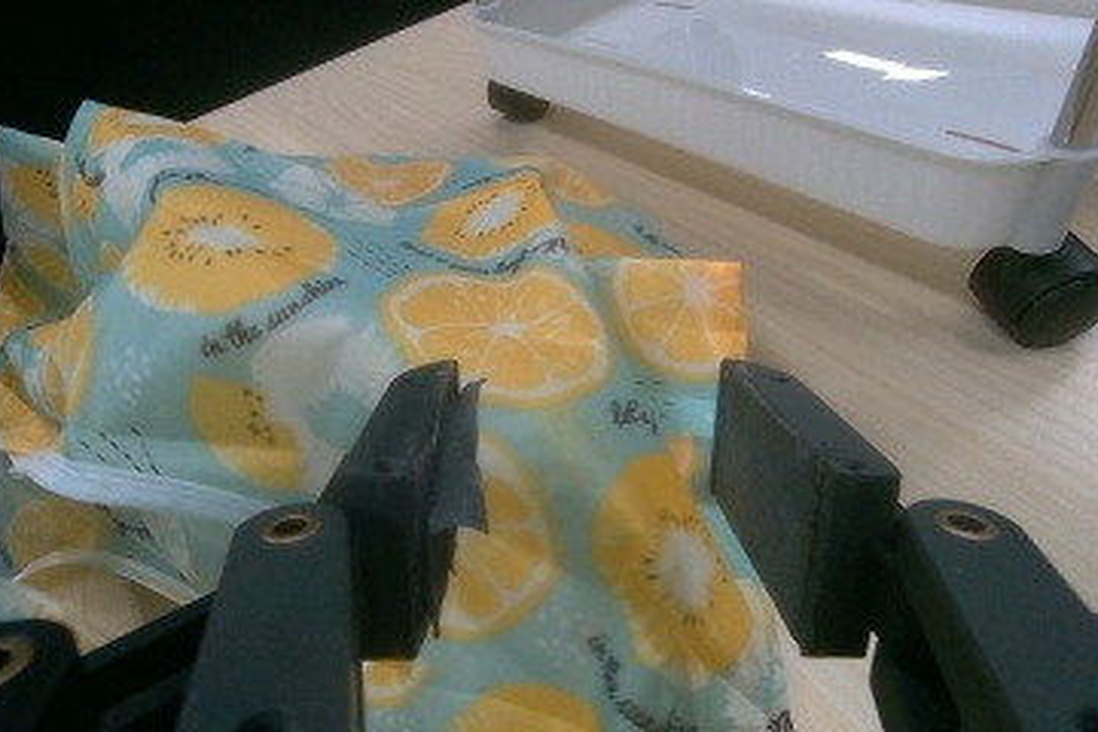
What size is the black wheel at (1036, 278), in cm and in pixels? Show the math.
Actual size: about 3.8 cm
Edges: (1006, 248), (1085, 327)
Apparent size = sqrt((1085 - 1006)^2 + (327 - 248)^2) = 112 px
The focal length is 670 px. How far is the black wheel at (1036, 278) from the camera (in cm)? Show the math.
Depth = focal length * actual size / apparent size = 670 * 3.8 / 112 = 22.7 cm
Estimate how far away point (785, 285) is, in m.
0.280
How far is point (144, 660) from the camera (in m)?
0.060
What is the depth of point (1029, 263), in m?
0.218
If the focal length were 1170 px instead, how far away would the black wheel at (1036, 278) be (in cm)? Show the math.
Depth = focal length * actual size / apparent size = 1170 * 3.8 / 112 = 39.7 cm
